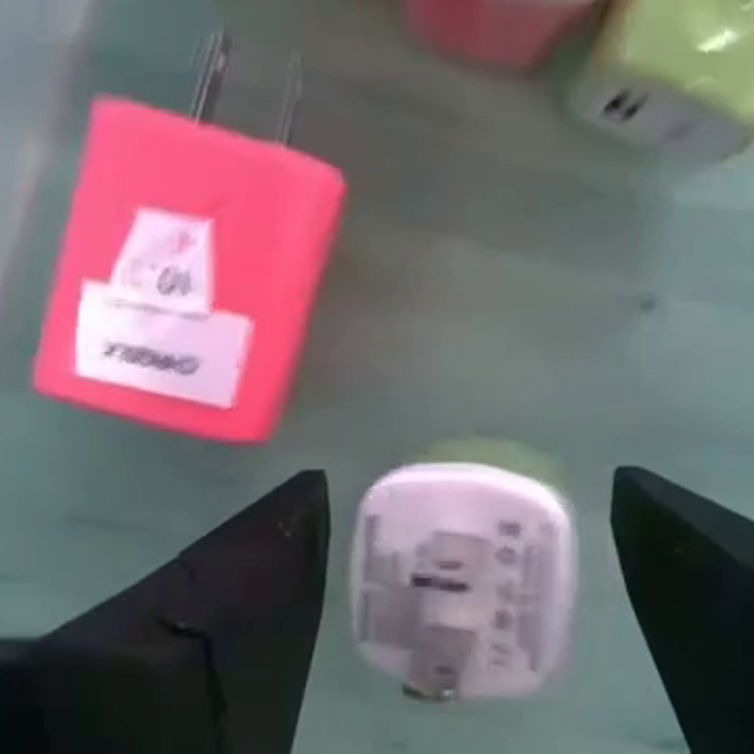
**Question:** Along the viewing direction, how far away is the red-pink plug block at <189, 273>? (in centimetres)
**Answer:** 8.5

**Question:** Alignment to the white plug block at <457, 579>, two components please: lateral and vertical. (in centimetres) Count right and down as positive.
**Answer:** [-0.5, 0.2]

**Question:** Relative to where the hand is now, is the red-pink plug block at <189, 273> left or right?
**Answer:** left

